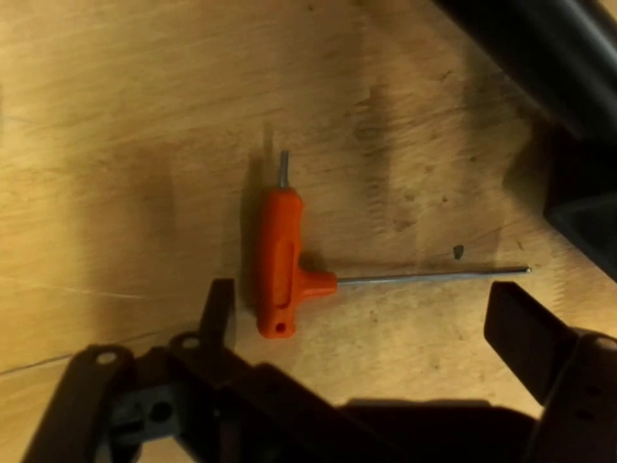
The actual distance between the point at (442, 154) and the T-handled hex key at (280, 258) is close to 74 mm.
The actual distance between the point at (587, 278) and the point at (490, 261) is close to 52 mm.
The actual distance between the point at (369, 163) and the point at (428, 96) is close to 32 mm.
